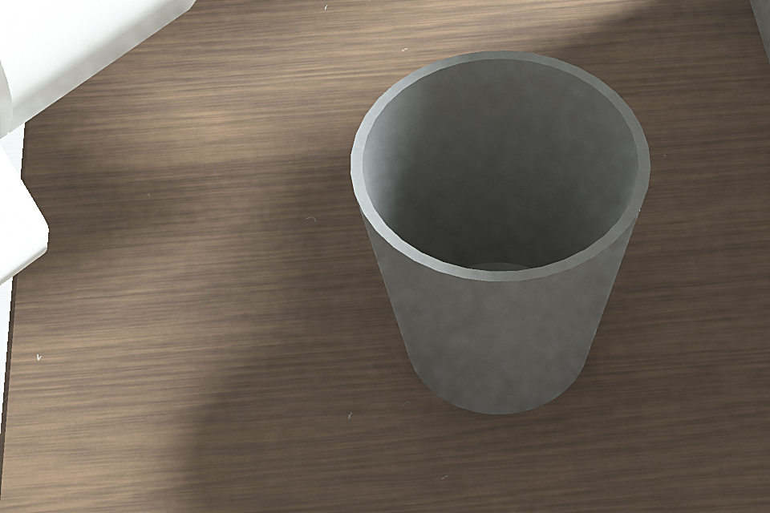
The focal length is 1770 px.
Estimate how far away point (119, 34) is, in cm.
42.6
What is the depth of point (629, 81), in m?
0.569
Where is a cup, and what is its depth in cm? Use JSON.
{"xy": [496, 204], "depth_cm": 50.6}
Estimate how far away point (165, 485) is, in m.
0.488
